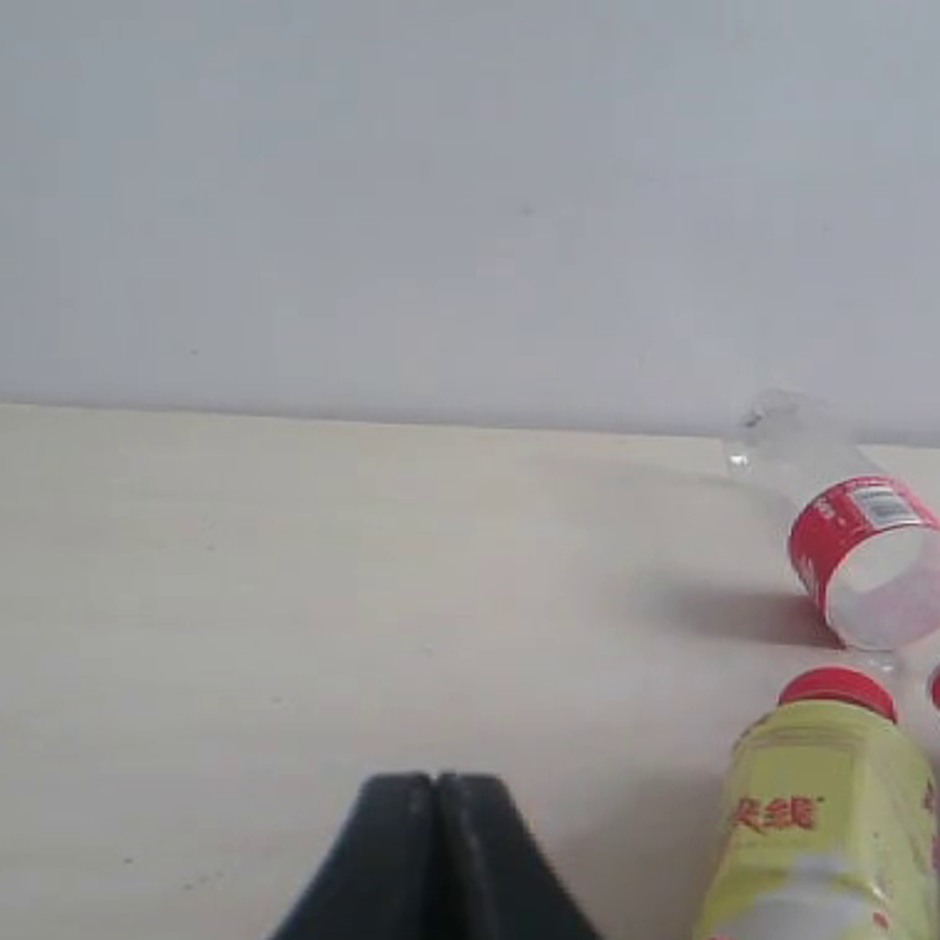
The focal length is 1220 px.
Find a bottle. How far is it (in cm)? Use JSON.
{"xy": [891, 581], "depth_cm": 49.2}
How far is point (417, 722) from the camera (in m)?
0.458
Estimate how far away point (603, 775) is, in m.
0.442
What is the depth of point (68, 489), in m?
0.587
